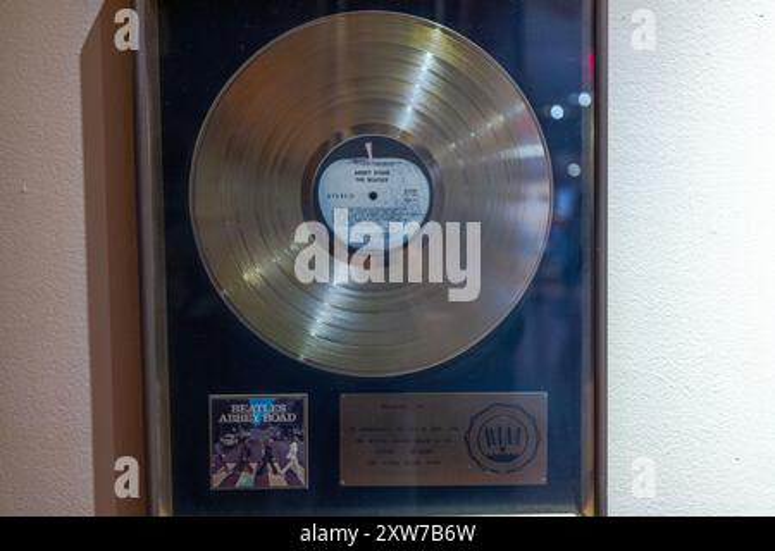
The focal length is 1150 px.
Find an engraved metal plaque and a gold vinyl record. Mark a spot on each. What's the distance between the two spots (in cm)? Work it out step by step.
Engraved metal plaque: pixel (443, 439), depth ≈ 96.3 cm
Gold vinyl record: pixel (419, 140), depth ≈ 95.5 cm
Difference across the image ≈ 25.2 cm
Depth difference = 96.3 - 95.5 = 0.8 cm
Total distance = √(difference across the image² + depth difference²) = √(25.2² + 0.8²) = 25.2 cm
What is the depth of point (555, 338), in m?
0.96
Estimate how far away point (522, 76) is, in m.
0.95
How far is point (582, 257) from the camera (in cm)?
95.5
